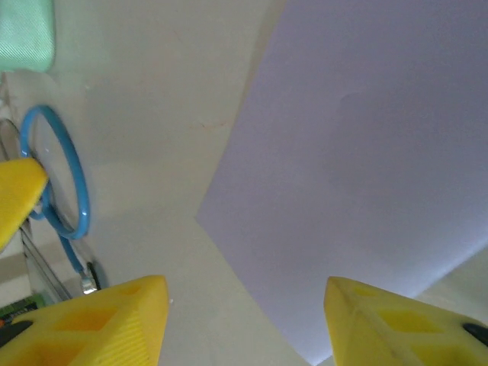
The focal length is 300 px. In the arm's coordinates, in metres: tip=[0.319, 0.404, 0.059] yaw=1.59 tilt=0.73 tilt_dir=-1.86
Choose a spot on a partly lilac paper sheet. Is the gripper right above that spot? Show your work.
Partly lilac paper sheet: pixel (351, 174)
Spot straight below the gripper: (313, 243)
Offset right in the picture ~ 0.014 m
Offset up in the picture ~ 0.032 m
Picture right, in the arm's axes = (cos(yaw), sin(yaw)) = (cos(1.59), sin(1.59)) = (-0.019, 1.000)
Picture up, in the arm's axes = (-sin(yaw), cos(yaw)) = (-1.000, -0.019)
Move = offset right * picture right + offset up * picture up = 0.014 * (-0.019, 1.000) + 0.032 * (-1.000, -0.019) = (-0.032, 0.013) m
Target = tip + move = (0.319, 0.404) + (-0.032, 0.013) = (0.287, 0.417) m
Distance to move = sqrt((-0.032)**2 + 0.013**2) = 0.035 m
Lined up (within 0.02 m)? 0.035 >= 0.02, so no
